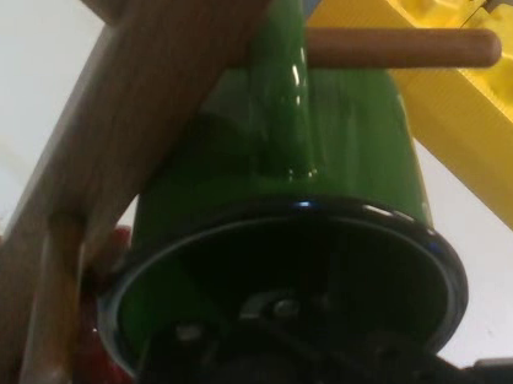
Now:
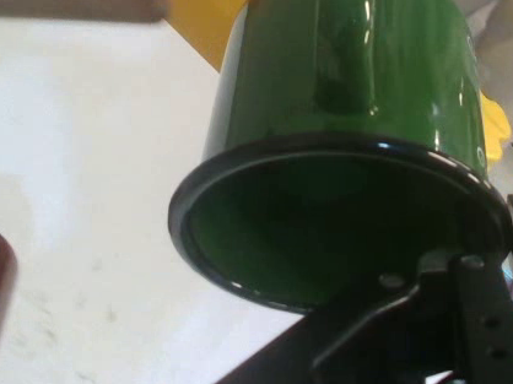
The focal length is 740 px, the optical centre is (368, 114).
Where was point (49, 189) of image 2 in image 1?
hidden
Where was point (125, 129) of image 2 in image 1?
hidden
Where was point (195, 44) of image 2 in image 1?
hidden
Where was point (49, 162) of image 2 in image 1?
hidden
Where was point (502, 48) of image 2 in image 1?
out of view
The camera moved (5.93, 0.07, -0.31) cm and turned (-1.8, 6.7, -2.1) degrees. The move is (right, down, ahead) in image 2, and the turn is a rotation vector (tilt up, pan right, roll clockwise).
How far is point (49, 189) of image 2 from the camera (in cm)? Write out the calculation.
In image 1: hidden, so can't triangulate
Depth by eye ~ 45.4 cm
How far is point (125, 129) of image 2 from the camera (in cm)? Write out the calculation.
In image 1: hidden, so can't triangulate
Depth by eye ~ 51.2 cm
